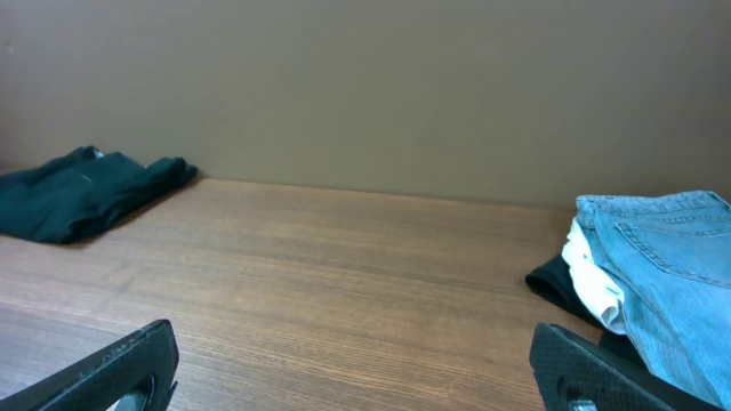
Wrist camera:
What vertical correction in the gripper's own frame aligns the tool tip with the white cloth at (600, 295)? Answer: 0.159 meters down
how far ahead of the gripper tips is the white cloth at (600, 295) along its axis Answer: 0.220 meters
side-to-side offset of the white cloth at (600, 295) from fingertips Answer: 0.231 meters right
